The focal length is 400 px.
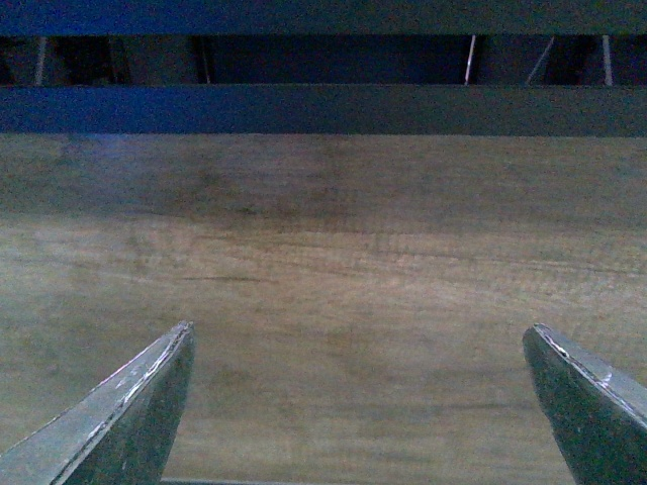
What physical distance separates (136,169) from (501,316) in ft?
0.924

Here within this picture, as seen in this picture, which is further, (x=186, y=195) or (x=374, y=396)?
(x=374, y=396)

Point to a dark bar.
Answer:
[324, 110]

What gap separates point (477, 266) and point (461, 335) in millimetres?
63

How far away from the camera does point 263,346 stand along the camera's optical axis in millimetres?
330

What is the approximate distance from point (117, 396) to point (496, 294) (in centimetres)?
27.7

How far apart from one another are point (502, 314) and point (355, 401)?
0.149 metres

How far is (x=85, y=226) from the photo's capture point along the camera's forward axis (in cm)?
28.7

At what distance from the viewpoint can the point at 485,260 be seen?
28.2 centimetres

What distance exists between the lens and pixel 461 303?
300 mm

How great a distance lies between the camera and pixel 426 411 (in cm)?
35.9

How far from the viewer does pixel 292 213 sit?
10.78 inches

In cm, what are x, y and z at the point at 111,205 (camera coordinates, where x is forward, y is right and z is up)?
(27.8, -14.7, 2.9)

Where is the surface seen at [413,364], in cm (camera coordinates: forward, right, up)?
(33.2, 7.5, -9.6)

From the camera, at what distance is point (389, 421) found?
1.212 feet

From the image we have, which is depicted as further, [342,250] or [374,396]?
[374,396]

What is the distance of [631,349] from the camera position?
313 millimetres
